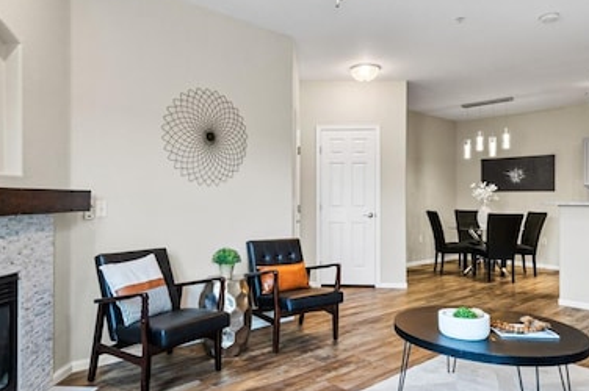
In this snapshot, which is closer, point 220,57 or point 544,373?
point 544,373

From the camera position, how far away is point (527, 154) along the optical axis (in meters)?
7.86

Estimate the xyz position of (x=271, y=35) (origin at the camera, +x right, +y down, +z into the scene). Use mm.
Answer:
(-226, -1557, 4154)

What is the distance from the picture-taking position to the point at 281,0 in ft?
11.4

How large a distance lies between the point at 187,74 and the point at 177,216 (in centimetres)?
117

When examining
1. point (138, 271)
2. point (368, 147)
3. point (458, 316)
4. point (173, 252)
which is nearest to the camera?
point (458, 316)

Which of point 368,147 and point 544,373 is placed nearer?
point 544,373

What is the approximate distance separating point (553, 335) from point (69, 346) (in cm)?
295

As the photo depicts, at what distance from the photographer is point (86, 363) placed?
297 cm

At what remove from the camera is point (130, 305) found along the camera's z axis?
8.78 feet

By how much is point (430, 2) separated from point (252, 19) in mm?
1516

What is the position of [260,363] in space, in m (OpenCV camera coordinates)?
(-0.25, 1.21, 3.13)

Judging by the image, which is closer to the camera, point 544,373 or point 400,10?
point 544,373

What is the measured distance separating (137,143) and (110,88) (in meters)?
0.43

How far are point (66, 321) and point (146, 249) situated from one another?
0.70m

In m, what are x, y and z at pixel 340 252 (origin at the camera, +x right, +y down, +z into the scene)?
(0.61, 0.76, 5.82)

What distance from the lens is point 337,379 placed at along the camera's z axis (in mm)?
2878

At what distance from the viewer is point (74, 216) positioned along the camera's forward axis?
9.56 ft

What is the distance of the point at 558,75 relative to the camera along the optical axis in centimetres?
560

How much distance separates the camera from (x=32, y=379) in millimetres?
2484

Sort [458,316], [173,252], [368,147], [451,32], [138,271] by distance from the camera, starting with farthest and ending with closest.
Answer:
[368,147] → [451,32] → [173,252] → [138,271] → [458,316]

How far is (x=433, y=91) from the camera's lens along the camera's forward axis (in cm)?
646

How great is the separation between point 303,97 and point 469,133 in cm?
443
